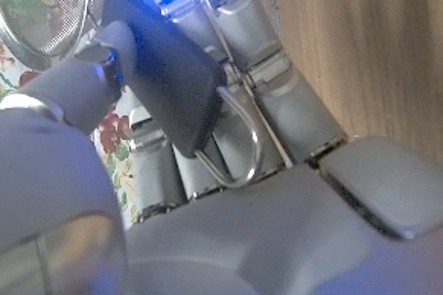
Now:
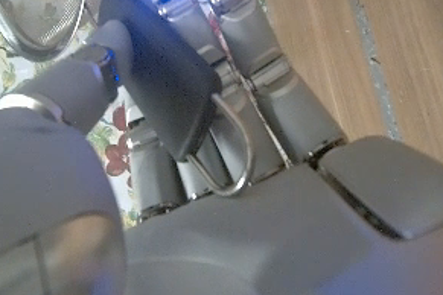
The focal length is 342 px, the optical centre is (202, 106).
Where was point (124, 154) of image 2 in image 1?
hidden
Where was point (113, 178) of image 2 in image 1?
hidden
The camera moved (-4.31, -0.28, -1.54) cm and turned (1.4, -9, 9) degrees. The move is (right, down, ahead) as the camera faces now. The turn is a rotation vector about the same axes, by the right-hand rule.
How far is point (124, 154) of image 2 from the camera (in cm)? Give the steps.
Same point in image 1: hidden, so can't triangulate
Depth ≈ 53.2 cm
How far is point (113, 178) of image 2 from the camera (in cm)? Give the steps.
Same point in image 1: hidden, so can't triangulate
Depth ≈ 52.8 cm
